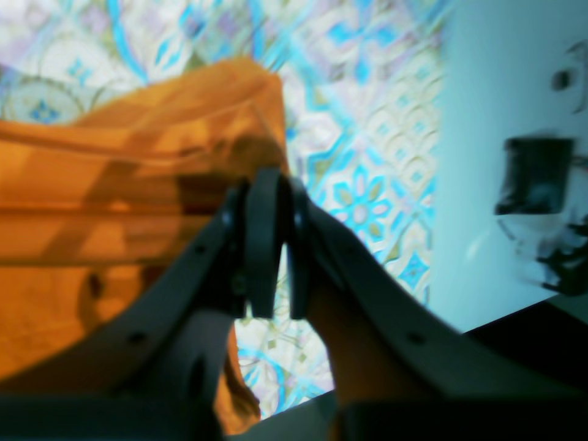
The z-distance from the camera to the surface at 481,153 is 13 inches.
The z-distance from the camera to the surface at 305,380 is 11 inches.
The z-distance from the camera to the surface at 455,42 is 11 inches.
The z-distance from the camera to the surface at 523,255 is 16 inches.
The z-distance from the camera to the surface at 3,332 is 6 inches.
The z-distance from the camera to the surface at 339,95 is 10 inches.
